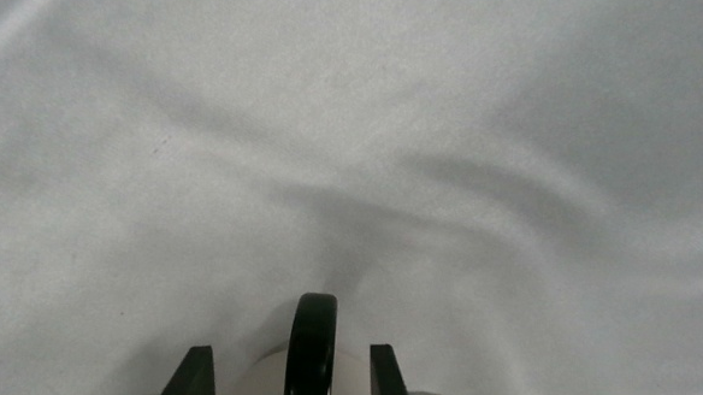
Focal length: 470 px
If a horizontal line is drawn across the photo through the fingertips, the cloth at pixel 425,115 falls above it.
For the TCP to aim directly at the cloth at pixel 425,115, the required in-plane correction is 56 mm to the right and 90 mm up.
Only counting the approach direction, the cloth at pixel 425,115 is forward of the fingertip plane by 52 mm.
